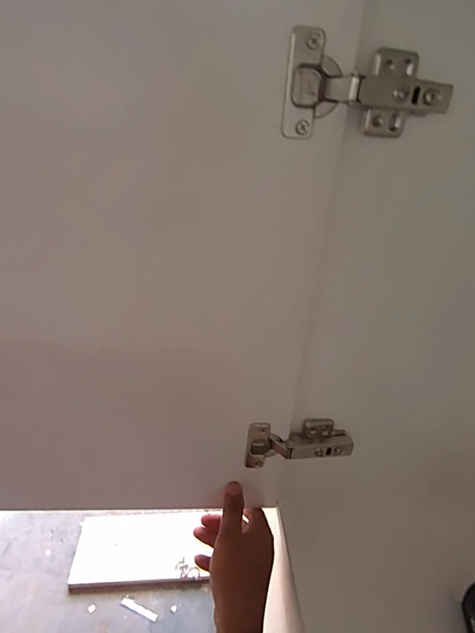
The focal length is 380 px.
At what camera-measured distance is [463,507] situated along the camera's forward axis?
1.601 ft

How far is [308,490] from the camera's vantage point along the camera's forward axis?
1.775ft

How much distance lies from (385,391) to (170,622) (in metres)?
0.722

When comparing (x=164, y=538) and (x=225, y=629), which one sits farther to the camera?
(x=164, y=538)

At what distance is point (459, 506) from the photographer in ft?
1.615

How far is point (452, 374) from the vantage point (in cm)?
52.8

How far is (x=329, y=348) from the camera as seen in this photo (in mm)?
606

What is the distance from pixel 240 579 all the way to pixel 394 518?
0.221 meters

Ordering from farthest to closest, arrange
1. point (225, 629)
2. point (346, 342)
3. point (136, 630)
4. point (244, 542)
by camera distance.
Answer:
point (136, 630)
point (346, 342)
point (244, 542)
point (225, 629)

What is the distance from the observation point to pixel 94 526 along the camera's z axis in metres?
0.983

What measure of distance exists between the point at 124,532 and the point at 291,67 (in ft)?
3.503

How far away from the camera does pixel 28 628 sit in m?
0.807

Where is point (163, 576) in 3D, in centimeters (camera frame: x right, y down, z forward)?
(-17.5, 61.0, 89.8)

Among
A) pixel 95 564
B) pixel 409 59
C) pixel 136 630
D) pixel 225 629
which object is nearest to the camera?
pixel 409 59

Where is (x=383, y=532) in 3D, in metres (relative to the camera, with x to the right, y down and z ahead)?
(0.182, 0.271, 0.479)

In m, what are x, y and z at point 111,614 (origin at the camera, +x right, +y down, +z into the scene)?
(-0.278, 0.655, 0.841)

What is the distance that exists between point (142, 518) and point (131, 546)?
73mm

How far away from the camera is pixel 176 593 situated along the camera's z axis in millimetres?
889

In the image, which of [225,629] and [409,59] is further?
[225,629]

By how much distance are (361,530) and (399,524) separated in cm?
4.9

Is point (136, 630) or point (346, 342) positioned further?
point (136, 630)

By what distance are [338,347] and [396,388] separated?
104 mm

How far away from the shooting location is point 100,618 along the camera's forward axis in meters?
0.834
